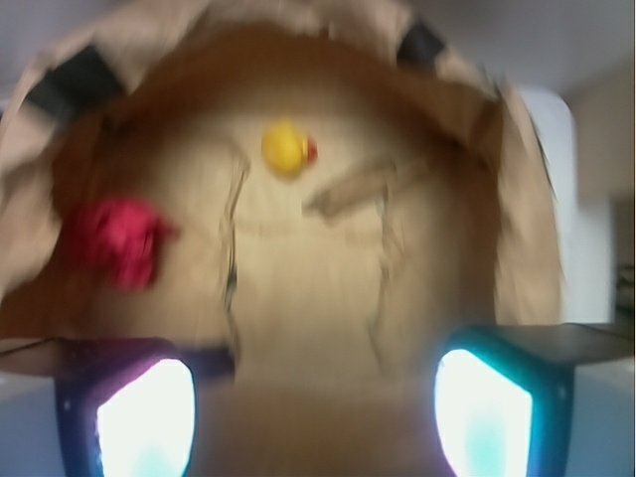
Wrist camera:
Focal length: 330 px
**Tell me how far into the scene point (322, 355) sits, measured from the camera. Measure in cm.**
about 22.1 cm

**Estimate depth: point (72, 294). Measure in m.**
about 0.206 m

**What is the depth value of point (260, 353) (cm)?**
about 22.0 cm

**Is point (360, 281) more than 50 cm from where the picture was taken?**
nope

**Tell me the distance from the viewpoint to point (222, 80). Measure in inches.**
about 8.1 in

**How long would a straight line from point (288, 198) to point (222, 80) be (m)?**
about 0.086 m

